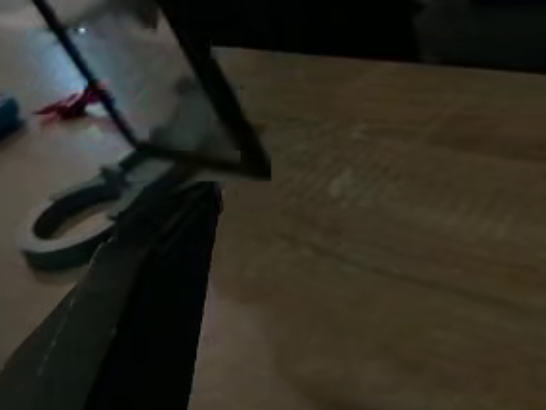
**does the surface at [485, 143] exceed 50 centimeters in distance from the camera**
No

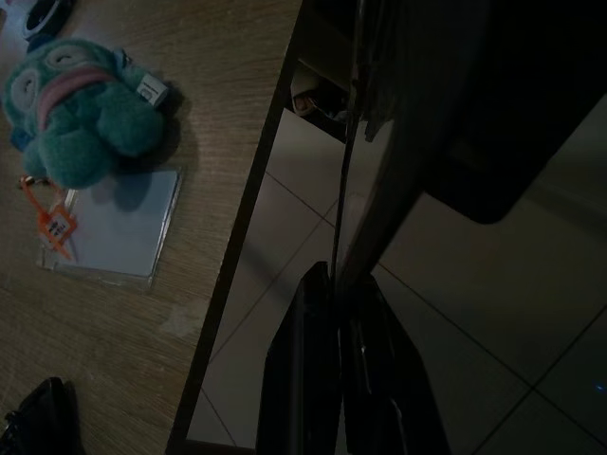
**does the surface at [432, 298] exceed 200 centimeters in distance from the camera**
No

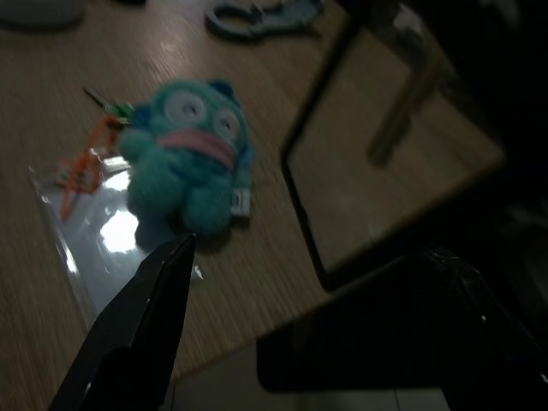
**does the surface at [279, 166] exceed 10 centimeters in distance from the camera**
Yes

